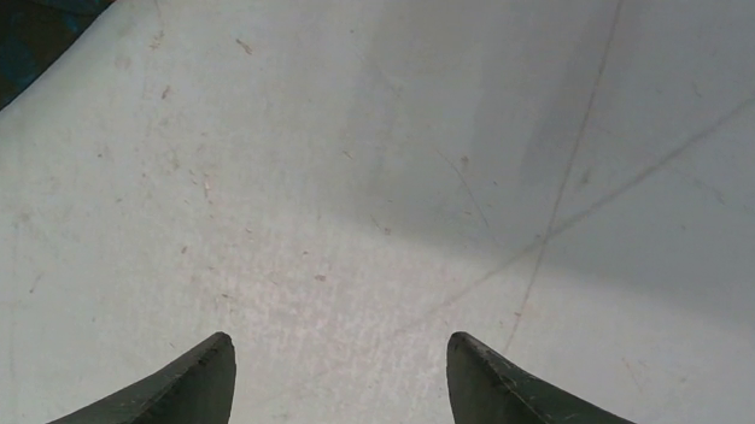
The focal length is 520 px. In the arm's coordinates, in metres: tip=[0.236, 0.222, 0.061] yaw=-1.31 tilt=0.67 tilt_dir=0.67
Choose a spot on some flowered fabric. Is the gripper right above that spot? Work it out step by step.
Flowered fabric: pixel (0, 35)
Going straight down, the gripper lands at: (383, 290)
Error right in the picture: about -0.151 m
Error up in the picture: about 0.098 m
Picture right, in the arm's axes = (cos(yaw), sin(yaw)) = (cos(-1.31), sin(-1.31)) = (0.258, -0.966)
Picture up, in the arm's axes = (-sin(yaw), cos(yaw)) = (0.966, 0.258)
Move = error right * picture right + error up * picture up = -0.151 * (0.258, -0.966) + 0.098 * (0.966, 0.258) = (0.056, 0.171) m
Target = tip + move = (0.236, 0.222) + (0.056, 0.171) = (0.292, 0.393) m
Length of the move = sqrt(0.056^2 + 0.171^2) = 0.180 m
Lined up (within 0.02 m)? 0.180 >= 0.02, so no
